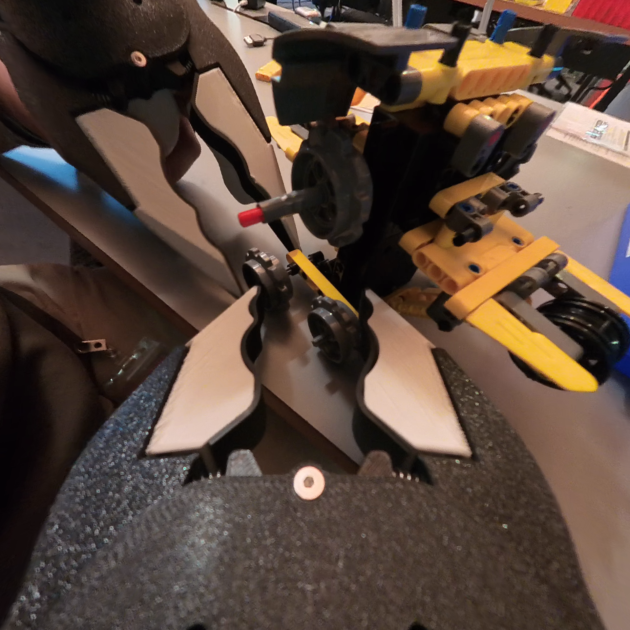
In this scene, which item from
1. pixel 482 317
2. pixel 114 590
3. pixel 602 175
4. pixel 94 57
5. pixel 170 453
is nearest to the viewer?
pixel 114 590

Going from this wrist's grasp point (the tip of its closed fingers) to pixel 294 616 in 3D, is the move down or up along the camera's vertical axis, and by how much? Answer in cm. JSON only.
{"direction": "down", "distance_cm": 5.7}

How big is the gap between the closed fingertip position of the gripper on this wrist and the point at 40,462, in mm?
207

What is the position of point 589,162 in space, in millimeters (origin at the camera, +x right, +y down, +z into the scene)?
(383, -212, 369)

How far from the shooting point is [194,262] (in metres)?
0.143

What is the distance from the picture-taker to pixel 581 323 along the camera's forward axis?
8.9 centimetres

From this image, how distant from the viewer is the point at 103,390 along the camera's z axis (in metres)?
0.264

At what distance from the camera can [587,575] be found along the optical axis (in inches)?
4.41

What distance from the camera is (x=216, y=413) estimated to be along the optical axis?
0.070 m

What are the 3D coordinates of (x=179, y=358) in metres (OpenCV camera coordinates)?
(-0.044, 0.014, 0.087)

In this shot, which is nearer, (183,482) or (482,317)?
(183,482)

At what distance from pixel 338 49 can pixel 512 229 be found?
9.3 centimetres

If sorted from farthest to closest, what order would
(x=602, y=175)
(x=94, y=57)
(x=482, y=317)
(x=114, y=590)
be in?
(x=602, y=175) → (x=94, y=57) → (x=482, y=317) → (x=114, y=590)

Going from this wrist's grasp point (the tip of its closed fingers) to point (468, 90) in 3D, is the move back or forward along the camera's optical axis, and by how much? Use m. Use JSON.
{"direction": "back", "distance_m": 0.074}

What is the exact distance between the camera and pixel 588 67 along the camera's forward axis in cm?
115.7

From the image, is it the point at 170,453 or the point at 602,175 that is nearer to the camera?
the point at 170,453

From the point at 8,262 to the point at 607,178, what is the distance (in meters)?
1.388

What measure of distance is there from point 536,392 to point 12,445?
0.312m

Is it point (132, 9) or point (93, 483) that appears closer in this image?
point (93, 483)

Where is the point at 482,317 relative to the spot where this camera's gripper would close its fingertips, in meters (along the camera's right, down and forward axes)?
(0.054, 0.015, -0.067)

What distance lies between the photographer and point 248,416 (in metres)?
0.069

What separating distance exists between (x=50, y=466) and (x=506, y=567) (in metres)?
0.248

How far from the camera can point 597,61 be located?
1.130m

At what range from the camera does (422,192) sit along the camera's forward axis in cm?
9.7

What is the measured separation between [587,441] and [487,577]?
16.4 cm

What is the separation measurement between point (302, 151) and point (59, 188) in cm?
23.7

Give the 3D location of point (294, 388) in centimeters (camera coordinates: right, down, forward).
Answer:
(-1.1, 4.0, 14.4)
